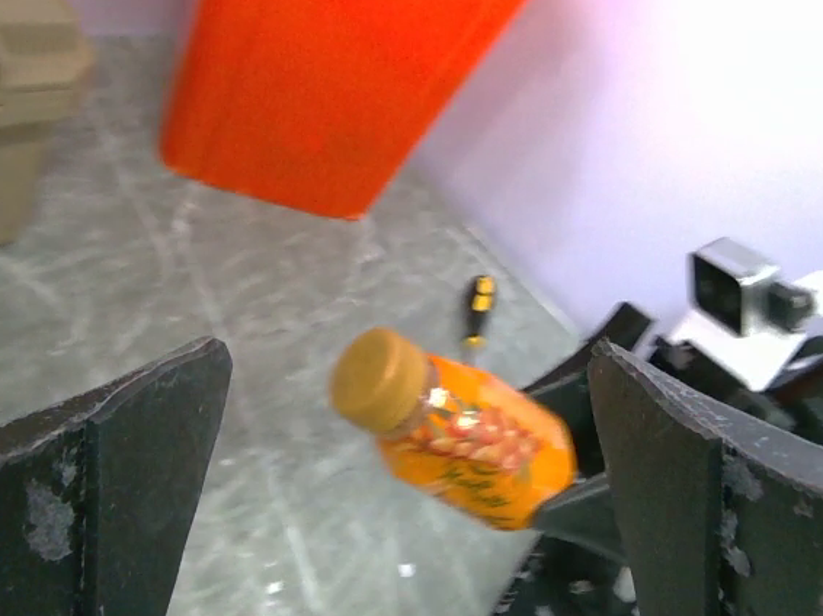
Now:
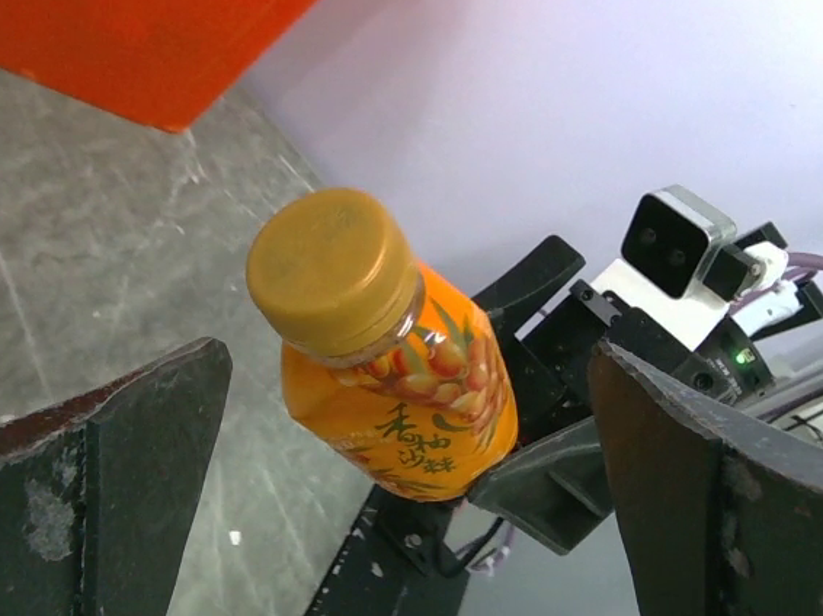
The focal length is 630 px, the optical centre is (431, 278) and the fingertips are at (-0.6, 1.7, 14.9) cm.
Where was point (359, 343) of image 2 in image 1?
[395, 422]
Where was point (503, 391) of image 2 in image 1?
[531, 443]
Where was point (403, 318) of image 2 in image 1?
[421, 401]
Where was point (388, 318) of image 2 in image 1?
[408, 403]
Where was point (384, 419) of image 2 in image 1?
[441, 471]
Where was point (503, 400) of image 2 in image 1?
[533, 449]
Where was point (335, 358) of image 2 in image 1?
[387, 434]
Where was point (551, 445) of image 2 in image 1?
[600, 481]
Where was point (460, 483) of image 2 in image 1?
[522, 514]
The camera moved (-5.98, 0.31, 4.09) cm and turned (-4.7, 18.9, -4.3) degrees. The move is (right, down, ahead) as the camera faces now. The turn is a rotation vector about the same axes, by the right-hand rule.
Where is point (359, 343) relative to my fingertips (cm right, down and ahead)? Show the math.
Match in image 1: (395, 422)
Lens distortion: small
Corrected for the turn = (395, 422) rotated by (4.7, -18.9, 4.3) degrees = (167, 366)
Shift in x = 167 − 359 = -192 px
Pixels from centre = 167 − 431 = -264 px
Depth = (focal length × move right − pixels from centre × move ahead) ÷ shift = (630 × (-5.98) − (-264) × 4.09) ÷ (-192) = (-3767.4 − (-1079.76)) ÷ (-192) = -2687.64 ÷ (-192) = 14.0 cm
Right of the camera = (x − centre x) × depth ÷ focal length = (359 − 431) × 14.0 ÷ 630 = -1.6 cm
Down from the camera = (y − centre y) × depth ÷ focal length = (343 − 278) × 14.0 ÷ 630 = 1.4 cm
Offset = (right, down, depth) − fingertips = (-1.6, 1.4, 14.0) − (-0.6, 1.7, 14.9) = (-1.0, -0.3, -0.9) cm
Is that point where the fingertips would close? yes
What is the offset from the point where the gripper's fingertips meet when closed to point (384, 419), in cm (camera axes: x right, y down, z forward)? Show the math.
Match in image 1: (441, 471)
Lens distortion: small
Corrected for the turn = (441, 471) rotated by (4.7, -18.9, 4.3) degrees = (215, 416)
Shift in x = 215 − 384 = -169 px
Pixels from centre = 215 − 431 = -216 px
Depth = (focal length × move right − pixels from centre × move ahead) ÷ shift = (630 × (-5.98) − (-216) × 4.09) ÷ (-169) = (-3767.4 − (-883.44)) ÷ (-169) = -2883.96 ÷ (-169) = 17.1 cm
Right of the camera = (x − centre x) × depth ÷ focal length = (384 − 431) × 17.1 ÷ 630 = -1.3 cm
Down from the camera = (y − centre y) × depth ÷ focal length = (419 − 278) × 17.1 ÷ 630 = 3.8 cm
Offset = (right, down, depth) − fingertips = (-1.3, 3.8, 17.1) − (-0.6, 1.7, 14.9) = (-0.7, 2.1, 2.2) cm
Is that point where the fingertips would close? no
